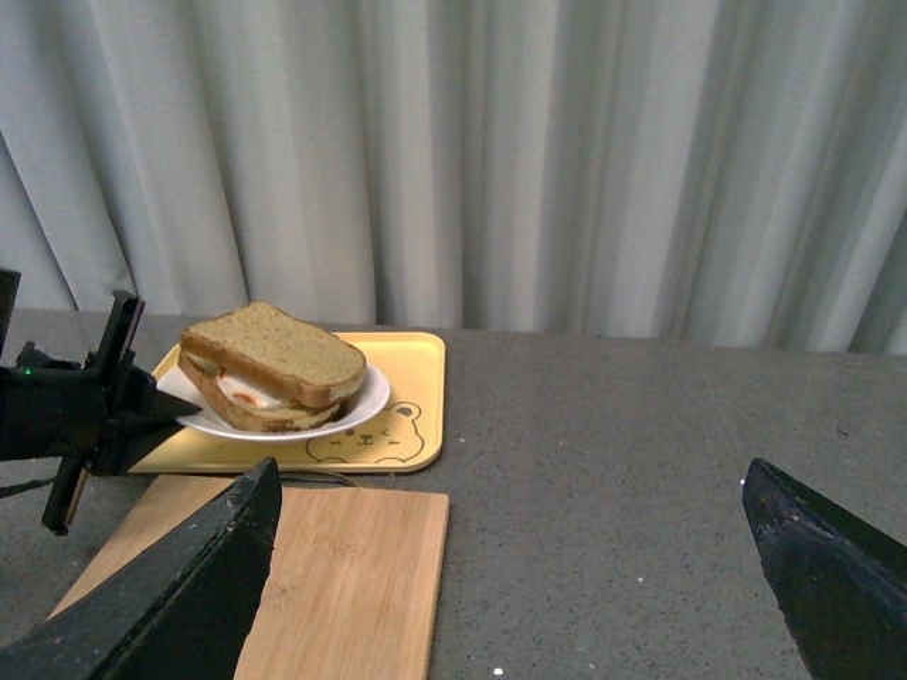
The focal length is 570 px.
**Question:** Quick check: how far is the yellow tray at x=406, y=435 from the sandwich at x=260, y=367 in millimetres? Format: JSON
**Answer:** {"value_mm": 146}

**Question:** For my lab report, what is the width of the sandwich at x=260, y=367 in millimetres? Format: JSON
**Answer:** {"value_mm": 148}

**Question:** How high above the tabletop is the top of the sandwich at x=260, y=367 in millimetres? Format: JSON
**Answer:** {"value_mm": 112}

